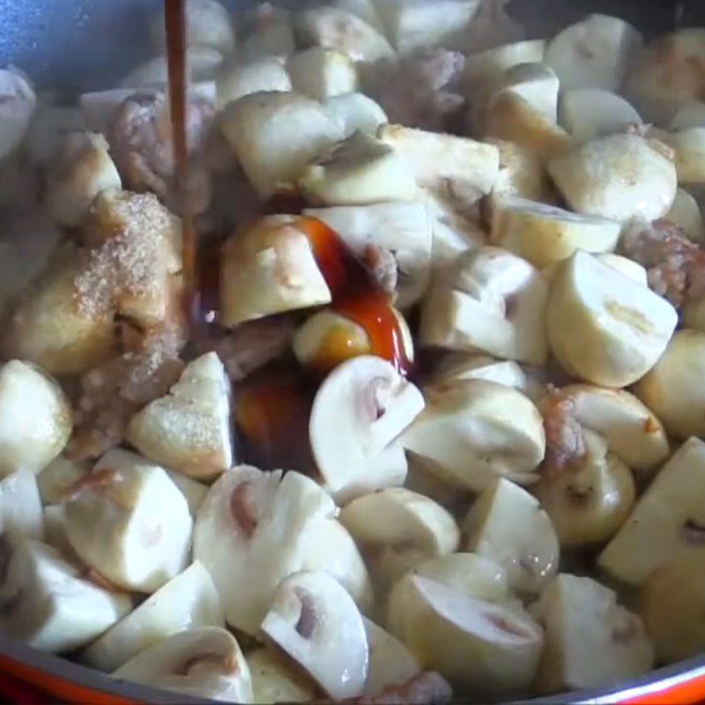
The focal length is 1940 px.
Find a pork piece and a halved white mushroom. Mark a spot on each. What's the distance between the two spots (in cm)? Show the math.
Pork piece: pixel (123, 389), depth ≈ 42.8 cm
Halved white mushroom: pixel (256, 536), depth ≈ 40.7 cm
Difference in the image plane ≈ 4.3 cm
Depth difference = 42.8 − 40.7 = 2.1 cm
Straight-line distance = √(difference in the image plane² + depth difference²) = √(4.3² + 2.1²) = 4.8 cm
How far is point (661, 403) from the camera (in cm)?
44.7
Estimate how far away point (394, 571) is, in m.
0.412
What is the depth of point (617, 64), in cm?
55.7
